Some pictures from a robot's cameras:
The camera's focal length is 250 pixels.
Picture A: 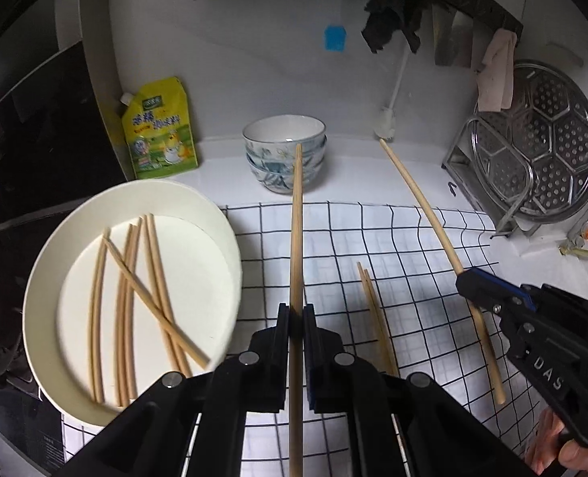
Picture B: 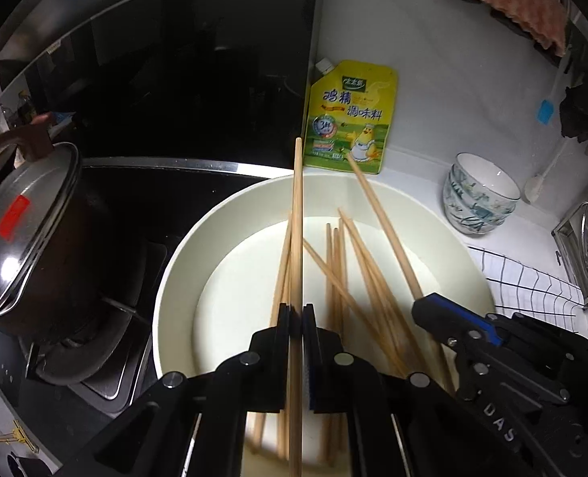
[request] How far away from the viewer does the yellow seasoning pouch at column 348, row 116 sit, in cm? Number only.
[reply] 32.7
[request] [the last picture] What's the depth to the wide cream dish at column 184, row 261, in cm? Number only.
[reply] 18.6
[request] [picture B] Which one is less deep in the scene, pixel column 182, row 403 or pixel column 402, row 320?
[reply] pixel column 182, row 403
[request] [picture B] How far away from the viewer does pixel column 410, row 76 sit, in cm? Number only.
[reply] 27.1
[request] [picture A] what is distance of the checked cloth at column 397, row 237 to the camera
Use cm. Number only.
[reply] 34.7
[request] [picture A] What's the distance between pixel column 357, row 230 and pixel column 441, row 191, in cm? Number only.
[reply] 25.6
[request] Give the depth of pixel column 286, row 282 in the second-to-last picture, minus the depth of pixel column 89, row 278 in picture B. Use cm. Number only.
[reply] 13.8
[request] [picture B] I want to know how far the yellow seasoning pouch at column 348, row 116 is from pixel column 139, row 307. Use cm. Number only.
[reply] 35.5
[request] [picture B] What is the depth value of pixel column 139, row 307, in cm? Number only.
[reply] 18.4
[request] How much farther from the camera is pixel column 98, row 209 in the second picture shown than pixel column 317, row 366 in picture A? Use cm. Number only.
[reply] 10.3
